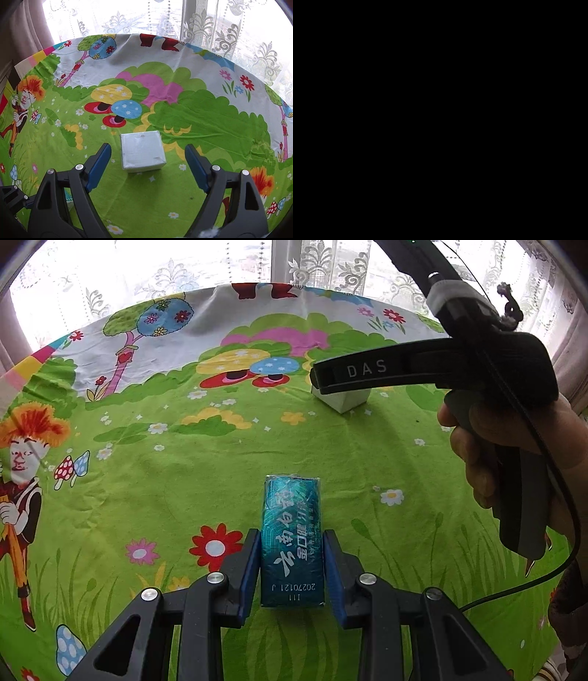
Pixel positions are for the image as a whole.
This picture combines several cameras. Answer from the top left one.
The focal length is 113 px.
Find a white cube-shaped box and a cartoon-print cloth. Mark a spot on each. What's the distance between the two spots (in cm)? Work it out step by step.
White cube-shaped box: pixel (143, 151), depth ≈ 11.0 cm
Cartoon-print cloth: pixel (211, 119), depth ≈ 16.2 cm
Offset across the image ≈ 11.0 cm
Depth offset = 16.2 - 11.0 = 5.2 cm
Straight-line distance = √(offset across the image² + depth offset²) = √(11.0² + 5.2²) = 12.2 cm
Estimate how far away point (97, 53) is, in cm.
27.2
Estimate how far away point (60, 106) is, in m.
0.20
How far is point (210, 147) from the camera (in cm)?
13.9
